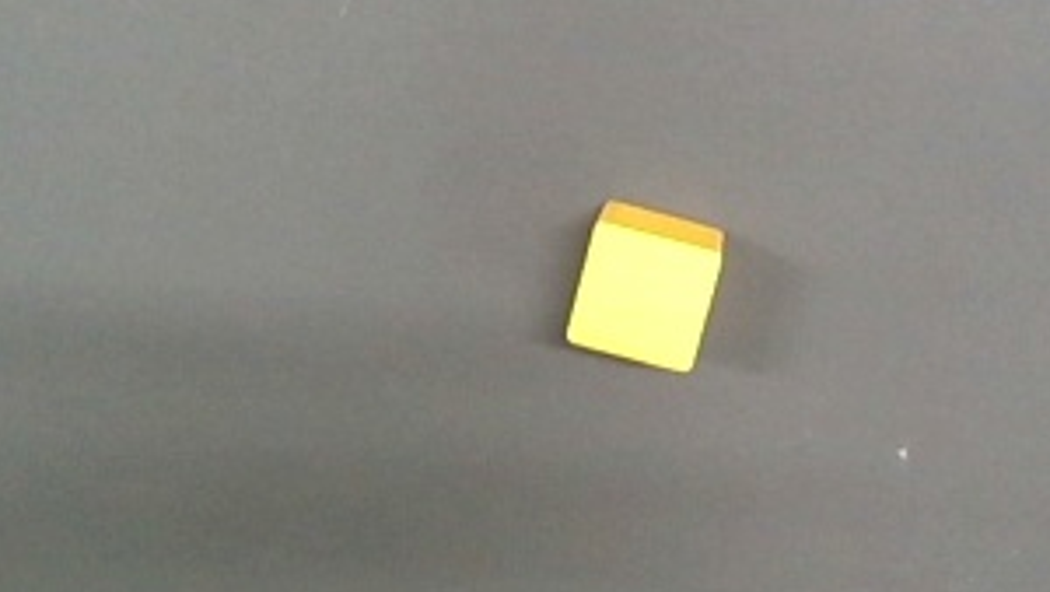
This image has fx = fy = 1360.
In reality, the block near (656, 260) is 0.049 m wide.
